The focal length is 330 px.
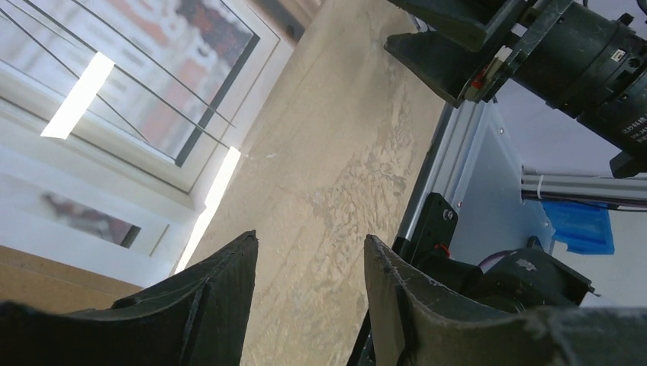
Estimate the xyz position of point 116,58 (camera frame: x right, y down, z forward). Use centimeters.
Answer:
(-10.8, -6.5, 16.5)

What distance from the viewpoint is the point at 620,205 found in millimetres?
541

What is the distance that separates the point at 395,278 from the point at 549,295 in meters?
0.24

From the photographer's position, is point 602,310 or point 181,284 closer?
point 602,310

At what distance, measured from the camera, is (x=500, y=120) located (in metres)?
0.51

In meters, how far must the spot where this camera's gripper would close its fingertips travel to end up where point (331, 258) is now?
0.14

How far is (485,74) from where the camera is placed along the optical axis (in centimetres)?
22.7

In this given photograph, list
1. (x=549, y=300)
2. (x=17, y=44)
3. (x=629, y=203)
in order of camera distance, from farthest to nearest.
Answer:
(x=629, y=203) > (x=549, y=300) > (x=17, y=44)

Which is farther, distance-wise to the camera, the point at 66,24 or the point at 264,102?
the point at 264,102

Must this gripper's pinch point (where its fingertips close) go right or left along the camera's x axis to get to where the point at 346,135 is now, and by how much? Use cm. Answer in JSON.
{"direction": "right", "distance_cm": 2.4}

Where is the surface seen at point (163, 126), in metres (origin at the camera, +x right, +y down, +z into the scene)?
(-0.093, -0.033, 0.183)

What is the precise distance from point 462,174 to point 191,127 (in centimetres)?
36.2

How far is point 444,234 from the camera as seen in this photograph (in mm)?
406

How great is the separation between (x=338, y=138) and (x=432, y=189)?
0.17m

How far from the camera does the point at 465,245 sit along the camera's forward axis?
0.47 m

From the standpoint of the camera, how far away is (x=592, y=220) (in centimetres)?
66.1

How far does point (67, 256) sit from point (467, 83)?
0.893ft

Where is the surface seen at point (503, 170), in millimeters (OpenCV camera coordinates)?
(290, -26, 540)

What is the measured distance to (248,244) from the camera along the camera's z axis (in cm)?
12.4

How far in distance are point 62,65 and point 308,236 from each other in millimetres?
186

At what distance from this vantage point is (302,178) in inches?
10.13

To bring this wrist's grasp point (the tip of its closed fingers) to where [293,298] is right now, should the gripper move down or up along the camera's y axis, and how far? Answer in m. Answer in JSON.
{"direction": "down", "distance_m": 0.066}

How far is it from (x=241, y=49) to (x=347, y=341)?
10.47 inches

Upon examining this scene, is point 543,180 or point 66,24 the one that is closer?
point 66,24

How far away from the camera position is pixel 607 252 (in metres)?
0.72

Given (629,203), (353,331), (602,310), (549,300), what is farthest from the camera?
(629,203)

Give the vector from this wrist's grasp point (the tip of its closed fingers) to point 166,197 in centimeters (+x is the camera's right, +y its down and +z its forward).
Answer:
(-8.5, -1.8, 3.9)
